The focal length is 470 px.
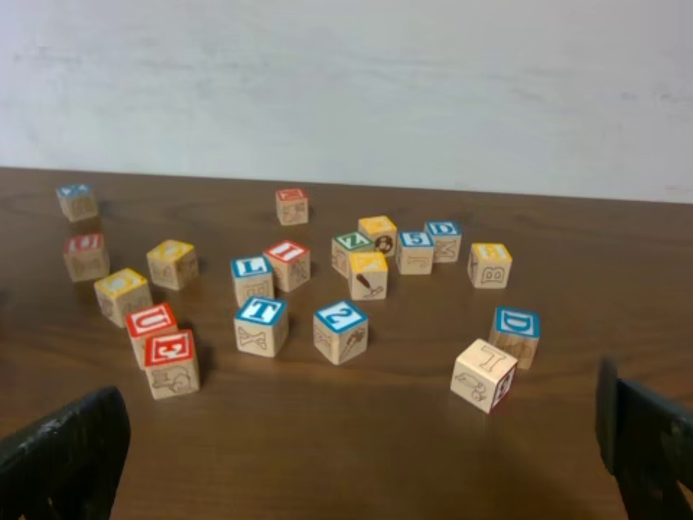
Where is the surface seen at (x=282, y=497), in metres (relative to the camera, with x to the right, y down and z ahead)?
(-0.035, 0.129, 0.255)

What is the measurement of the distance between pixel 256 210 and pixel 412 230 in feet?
0.60

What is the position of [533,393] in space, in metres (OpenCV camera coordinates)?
(0.129, 0.092, 0.320)

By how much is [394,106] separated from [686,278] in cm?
36.4

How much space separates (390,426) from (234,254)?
0.802 ft

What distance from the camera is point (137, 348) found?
31.7cm

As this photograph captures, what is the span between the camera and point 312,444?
0.28 metres

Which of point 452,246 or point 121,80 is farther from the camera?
point 121,80

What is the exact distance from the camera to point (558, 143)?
0.58m

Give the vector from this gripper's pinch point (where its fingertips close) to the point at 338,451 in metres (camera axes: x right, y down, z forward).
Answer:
(-0.007, 0.080, 0.185)

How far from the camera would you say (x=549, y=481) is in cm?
26.4

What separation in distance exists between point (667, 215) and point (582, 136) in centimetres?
14.5

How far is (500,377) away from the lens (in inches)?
11.47

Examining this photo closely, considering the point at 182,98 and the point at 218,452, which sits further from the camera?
the point at 182,98

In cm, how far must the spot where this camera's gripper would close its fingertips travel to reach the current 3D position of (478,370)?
22.1

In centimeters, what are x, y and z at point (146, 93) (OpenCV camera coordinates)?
(-24.5, -20.5, 57.9)

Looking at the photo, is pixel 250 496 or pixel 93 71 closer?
pixel 250 496

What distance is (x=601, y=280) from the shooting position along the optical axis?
44.2 centimetres

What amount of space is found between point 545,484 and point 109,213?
1.648ft

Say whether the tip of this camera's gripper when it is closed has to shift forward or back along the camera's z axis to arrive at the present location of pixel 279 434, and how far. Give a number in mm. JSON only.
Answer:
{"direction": "forward", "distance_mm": 195}

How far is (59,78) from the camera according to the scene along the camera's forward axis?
0.58 m

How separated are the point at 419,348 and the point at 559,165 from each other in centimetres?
37.3

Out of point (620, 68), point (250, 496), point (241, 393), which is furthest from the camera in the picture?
point (620, 68)

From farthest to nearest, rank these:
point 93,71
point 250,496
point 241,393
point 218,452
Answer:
point 93,71
point 241,393
point 218,452
point 250,496

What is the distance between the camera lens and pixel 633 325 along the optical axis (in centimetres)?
38.6

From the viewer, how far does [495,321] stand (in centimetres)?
33.9

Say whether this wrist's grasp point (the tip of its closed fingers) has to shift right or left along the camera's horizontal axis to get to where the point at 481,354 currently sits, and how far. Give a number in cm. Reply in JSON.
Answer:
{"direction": "right", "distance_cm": 8.7}
